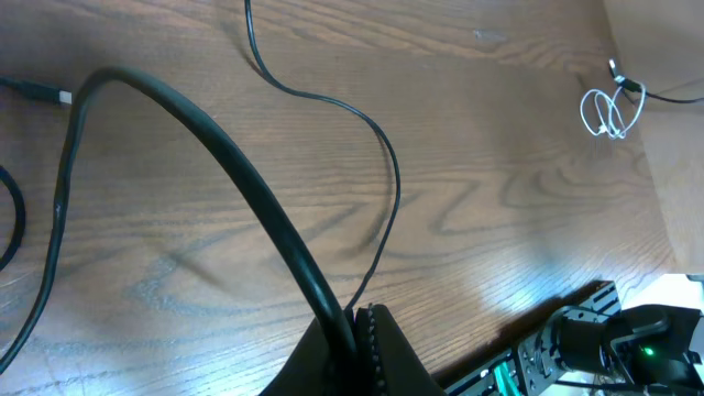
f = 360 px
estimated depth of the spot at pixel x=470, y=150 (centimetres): 49
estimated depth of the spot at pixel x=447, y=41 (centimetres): 50
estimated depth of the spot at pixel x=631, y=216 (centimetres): 73
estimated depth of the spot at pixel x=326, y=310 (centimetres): 8
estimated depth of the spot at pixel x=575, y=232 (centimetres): 60
